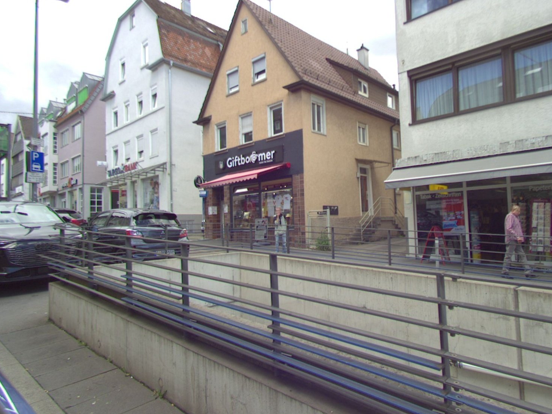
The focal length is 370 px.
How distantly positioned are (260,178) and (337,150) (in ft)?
12.4

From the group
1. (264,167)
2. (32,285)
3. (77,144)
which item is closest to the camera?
(32,285)

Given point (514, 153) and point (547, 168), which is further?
point (514, 153)

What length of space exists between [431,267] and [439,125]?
14.4 ft

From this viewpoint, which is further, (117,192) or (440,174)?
(117,192)

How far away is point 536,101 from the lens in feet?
31.4

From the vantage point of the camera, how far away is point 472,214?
36.1 ft

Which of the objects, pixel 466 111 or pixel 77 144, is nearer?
pixel 466 111

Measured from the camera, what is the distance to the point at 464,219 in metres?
11.2

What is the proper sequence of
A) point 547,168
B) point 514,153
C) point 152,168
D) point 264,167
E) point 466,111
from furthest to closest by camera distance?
point 152,168 → point 264,167 → point 466,111 → point 514,153 → point 547,168

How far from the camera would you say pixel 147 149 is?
25206mm

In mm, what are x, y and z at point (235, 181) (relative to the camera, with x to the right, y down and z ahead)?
(-1630, -1032, 15593)

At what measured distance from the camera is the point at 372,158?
759 inches

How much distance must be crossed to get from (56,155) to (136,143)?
17553mm

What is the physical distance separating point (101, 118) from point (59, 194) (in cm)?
960

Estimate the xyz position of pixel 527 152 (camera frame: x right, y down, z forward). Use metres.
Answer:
(6.14, -1.29, 8.78)

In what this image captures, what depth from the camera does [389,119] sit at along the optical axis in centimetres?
2037

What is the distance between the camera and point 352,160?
58.8 ft

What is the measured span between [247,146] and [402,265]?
32.4 feet

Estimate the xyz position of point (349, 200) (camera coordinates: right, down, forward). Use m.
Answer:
(3.49, -0.30, 17.54)

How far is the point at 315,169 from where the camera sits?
15910 mm

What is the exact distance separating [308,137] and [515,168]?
8.64m

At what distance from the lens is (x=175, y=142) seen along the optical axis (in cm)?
2381
